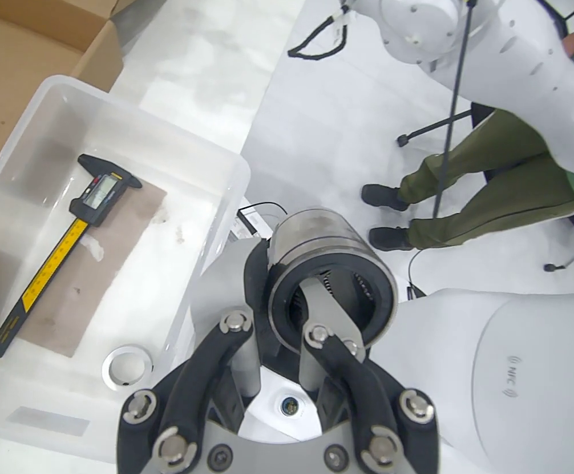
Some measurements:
estimated depth of the worktop at (214, 53): 41.4 cm
nearest pick (the spot at pixel (227, 233), the spot at pixel (106, 259)): the spot at pixel (227, 233)
excess range of the spot at pixel (358, 169) relative to the spot at pixel (83, 319): 111.3 cm
relative depth the spot at pixel (83, 173) wrt the spot at pixel (227, 286): 21.3 cm
true distance the worktop at (214, 53) to the spot at pixel (106, 259): 32.6 cm
range to the spot at pixel (310, 237): 12.6 cm
distance from the spot at pixel (227, 233) to the spot at pixel (83, 173): 20.1 cm
